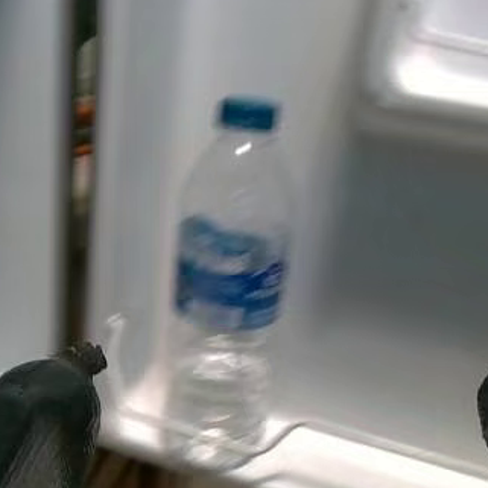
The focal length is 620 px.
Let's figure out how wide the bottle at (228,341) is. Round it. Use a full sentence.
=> Width-wise, the bottle at (228,341) comes in at 6 centimetres.
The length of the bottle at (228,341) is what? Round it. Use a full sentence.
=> The estimate for the length of the bottle at (228,341) is 22 centimetres.
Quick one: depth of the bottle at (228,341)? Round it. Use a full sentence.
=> The photo places the bottle at (228,341) at a depth of 37 centimetres.
